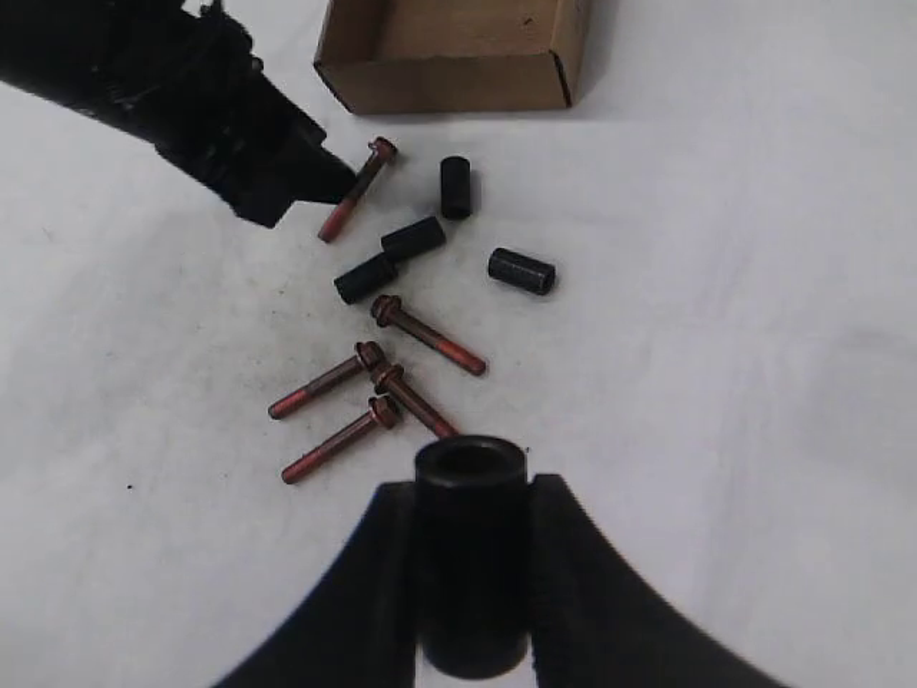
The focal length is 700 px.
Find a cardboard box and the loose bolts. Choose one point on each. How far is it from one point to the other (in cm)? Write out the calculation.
Cardboard box: at (444, 80), depth ≈ 40.8 cm
Loose bolts: at (430, 334), depth ≈ 38.2 cm
Offset across the image ≈ 14.7 cm
Depth offset = 40.8 - 38.2 = 2.6 cm
Straight-line distance = √(offset across the image² + depth offset²) = √(14.7² + 2.6²) = 14.9 cm
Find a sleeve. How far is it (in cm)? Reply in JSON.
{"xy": [472, 575], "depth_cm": 10.2}
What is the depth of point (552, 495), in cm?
10.6
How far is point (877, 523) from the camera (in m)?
0.295
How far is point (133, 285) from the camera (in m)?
0.467
